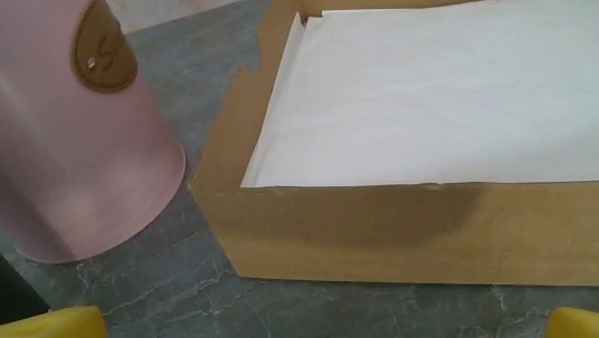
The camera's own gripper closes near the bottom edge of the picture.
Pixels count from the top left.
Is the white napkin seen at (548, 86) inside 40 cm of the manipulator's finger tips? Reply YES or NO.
YES
